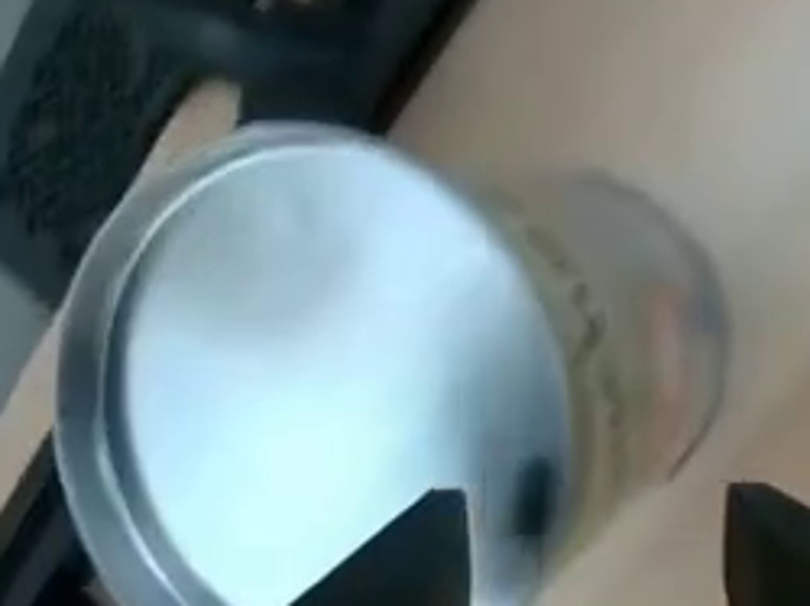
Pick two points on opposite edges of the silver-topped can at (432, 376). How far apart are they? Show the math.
Real span ≈ 12.0 cm
Edges: (59, 416), (723, 345)
Span in the image = √((723 - 59)² + (416 - 345)²) = 668 px
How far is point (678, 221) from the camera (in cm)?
21.5
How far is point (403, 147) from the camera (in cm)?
23.5
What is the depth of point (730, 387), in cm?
21.4
